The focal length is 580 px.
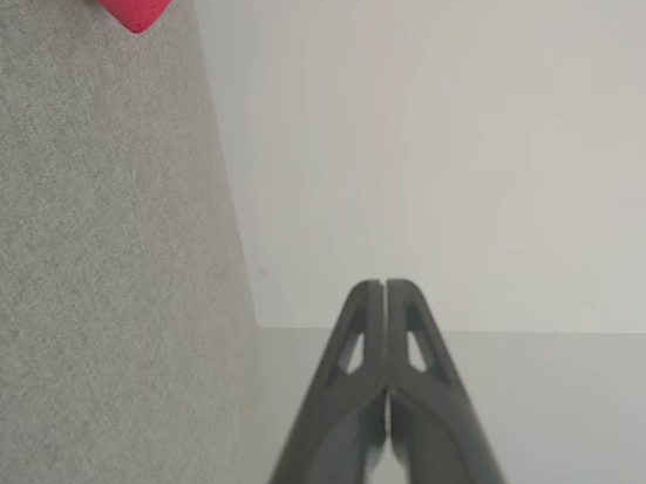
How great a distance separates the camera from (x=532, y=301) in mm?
749

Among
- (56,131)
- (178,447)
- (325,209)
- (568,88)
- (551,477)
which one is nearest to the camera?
(56,131)

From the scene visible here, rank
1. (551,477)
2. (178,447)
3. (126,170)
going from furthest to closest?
(551,477), (178,447), (126,170)

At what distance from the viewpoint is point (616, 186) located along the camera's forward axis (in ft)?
2.063

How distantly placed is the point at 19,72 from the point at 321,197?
20.33 inches

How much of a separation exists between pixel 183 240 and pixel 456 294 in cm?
50.8

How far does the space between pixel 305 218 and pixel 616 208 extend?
1.227 feet

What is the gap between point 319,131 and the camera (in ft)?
2.119

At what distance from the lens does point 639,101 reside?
56.4cm

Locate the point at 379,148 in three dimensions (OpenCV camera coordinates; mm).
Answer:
(63, -107, 648)

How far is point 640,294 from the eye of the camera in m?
0.713

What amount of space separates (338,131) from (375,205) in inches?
4.18

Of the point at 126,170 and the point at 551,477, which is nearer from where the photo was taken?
the point at 126,170

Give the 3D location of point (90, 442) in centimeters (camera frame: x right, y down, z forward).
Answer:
(-9.2, 8.0, 24.8)

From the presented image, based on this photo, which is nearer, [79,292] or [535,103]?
[79,292]

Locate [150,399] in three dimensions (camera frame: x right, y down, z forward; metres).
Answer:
(-0.082, 0.075, 0.296)

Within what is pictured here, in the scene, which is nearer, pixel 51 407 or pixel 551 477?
pixel 51 407

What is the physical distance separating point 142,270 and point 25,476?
9.7cm

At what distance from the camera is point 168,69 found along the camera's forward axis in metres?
0.301

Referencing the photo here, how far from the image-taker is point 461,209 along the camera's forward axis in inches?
26.80

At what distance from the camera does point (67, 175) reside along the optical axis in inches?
8.68

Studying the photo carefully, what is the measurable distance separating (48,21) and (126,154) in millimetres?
69

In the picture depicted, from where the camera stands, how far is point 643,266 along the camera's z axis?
2.252ft
